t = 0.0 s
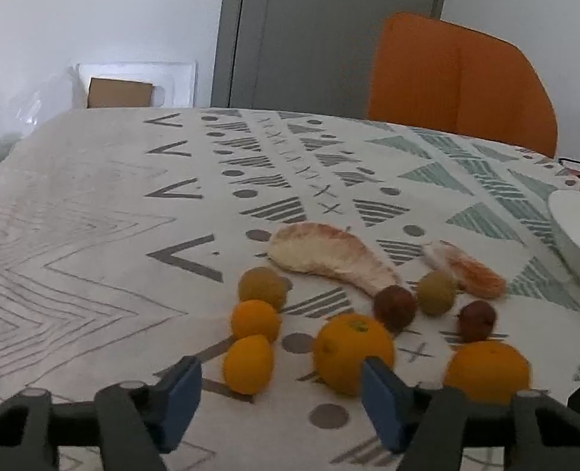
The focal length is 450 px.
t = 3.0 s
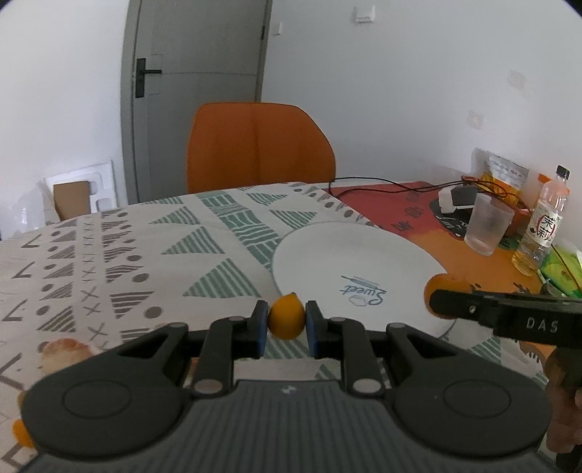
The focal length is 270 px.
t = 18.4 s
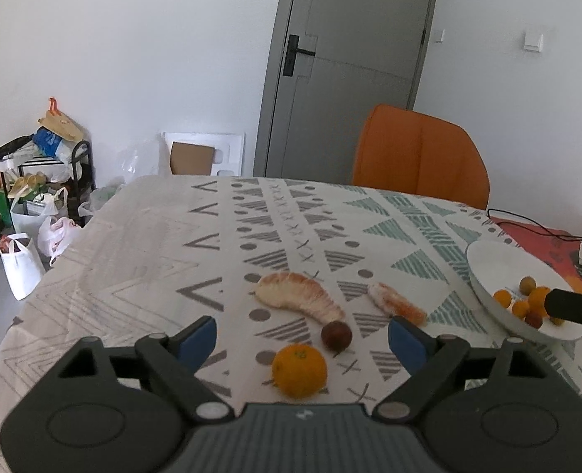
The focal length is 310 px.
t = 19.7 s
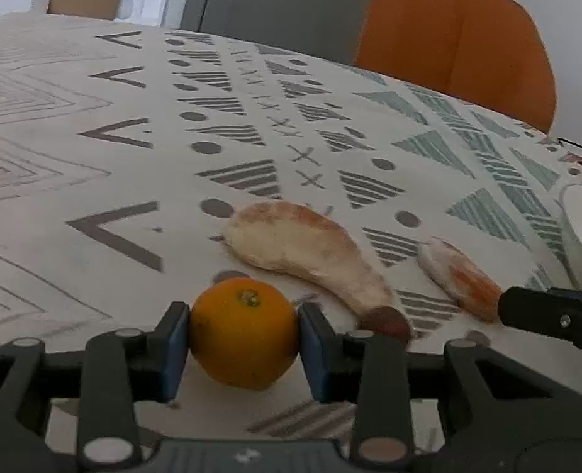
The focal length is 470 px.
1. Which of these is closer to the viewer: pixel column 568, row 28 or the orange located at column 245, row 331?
orange located at column 245, row 331
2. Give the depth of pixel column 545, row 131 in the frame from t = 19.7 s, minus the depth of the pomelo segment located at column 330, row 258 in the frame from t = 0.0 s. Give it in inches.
21.8
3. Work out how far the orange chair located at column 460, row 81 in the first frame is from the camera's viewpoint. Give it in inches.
33.8
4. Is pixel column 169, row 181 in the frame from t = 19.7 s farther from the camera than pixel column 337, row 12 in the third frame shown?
no
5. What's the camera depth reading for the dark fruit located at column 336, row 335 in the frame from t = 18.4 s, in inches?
9.3
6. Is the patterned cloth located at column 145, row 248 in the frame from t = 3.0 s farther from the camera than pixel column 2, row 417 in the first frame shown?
yes
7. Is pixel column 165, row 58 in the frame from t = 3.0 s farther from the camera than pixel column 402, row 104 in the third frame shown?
no
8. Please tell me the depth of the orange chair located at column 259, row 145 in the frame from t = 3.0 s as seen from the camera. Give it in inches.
30.7
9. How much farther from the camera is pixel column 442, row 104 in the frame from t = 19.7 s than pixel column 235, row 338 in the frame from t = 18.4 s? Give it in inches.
10.8
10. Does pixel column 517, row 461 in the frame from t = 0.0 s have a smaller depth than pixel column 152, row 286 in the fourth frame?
yes
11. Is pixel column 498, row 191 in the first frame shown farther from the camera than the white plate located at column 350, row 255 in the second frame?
yes
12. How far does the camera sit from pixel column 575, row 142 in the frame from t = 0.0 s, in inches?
41.8
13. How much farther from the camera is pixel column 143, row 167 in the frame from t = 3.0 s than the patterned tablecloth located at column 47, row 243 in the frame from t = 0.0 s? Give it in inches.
45.4
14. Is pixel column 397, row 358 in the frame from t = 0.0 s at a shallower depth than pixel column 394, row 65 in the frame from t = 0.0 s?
yes
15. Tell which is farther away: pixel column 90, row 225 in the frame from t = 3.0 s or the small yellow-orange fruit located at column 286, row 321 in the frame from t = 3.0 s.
pixel column 90, row 225 in the frame from t = 3.0 s
